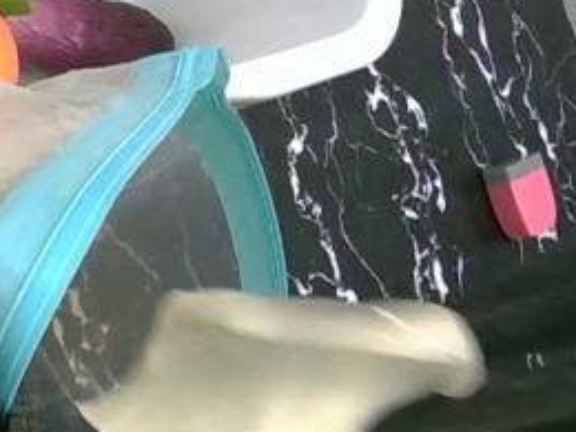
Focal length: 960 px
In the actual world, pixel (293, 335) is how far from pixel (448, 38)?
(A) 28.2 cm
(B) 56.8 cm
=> B
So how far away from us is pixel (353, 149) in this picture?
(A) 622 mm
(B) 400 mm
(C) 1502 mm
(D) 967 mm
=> A
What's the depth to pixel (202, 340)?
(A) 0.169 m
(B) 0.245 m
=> A
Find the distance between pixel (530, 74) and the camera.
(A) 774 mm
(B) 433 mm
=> A
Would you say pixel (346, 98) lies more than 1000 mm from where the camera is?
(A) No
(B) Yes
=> A
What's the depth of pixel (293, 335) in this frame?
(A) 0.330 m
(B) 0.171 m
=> B
